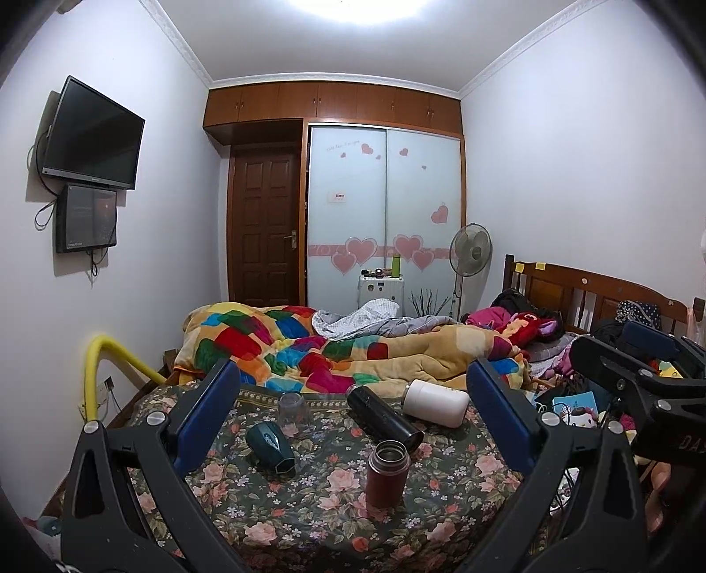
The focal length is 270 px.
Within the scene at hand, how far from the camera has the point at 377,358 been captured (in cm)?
99.6

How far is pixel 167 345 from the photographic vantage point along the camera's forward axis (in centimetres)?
160.0

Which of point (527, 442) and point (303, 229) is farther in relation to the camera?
point (303, 229)

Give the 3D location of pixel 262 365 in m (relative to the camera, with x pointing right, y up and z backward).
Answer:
(-0.309, -0.274, -0.856)

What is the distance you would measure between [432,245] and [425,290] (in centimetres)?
42.0

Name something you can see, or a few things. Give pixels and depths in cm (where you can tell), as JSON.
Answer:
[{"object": "white cup", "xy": [437, 403], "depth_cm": 49.0}, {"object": "red flask", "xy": [387, 474], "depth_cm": 28.8}, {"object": "yellow rail", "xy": [90, 374]}, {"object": "floral cloth", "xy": [336, 520]}, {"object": "dark green cup", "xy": [270, 448], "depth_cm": 38.2}, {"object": "clear glass", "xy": [294, 409]}]

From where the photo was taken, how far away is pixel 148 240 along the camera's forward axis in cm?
139.0

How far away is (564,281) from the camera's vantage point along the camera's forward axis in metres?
1.154

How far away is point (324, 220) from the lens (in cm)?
229.2

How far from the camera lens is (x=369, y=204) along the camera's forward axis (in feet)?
7.562

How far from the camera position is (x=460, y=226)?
2.417 metres

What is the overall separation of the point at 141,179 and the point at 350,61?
1880 millimetres

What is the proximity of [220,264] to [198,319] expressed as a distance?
6.551ft

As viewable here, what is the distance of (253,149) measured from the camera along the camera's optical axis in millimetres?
2631

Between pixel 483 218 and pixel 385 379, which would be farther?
pixel 483 218

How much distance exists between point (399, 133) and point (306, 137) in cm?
85.1

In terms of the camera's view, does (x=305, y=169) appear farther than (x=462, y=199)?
No

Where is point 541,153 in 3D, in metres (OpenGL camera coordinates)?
(1.179, 0.823, -1.257)
